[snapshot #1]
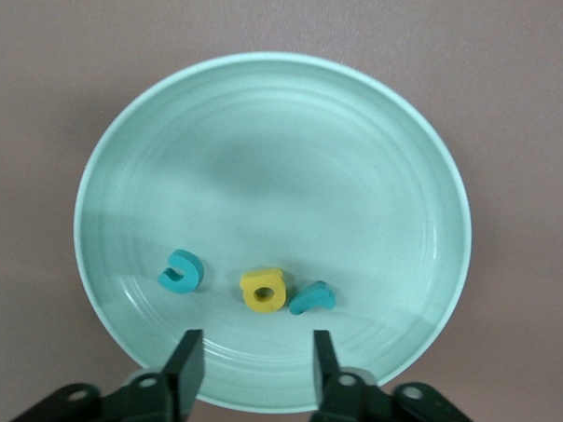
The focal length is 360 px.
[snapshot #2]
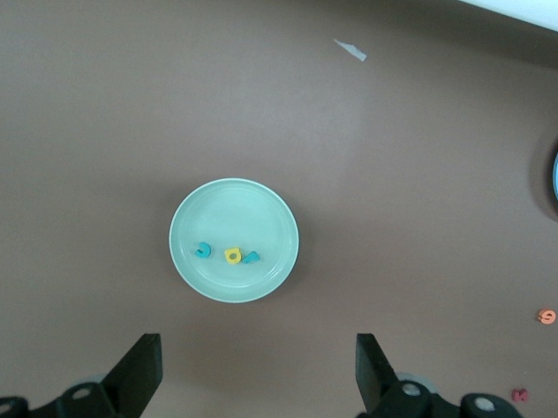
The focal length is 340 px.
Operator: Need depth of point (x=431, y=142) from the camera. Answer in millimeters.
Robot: 535 millimeters
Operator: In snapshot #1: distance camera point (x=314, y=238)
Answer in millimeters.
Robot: 201 millimeters
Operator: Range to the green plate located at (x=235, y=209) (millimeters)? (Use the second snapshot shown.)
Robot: 538 millimeters
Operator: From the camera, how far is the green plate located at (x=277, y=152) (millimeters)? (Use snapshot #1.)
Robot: 185 millimeters
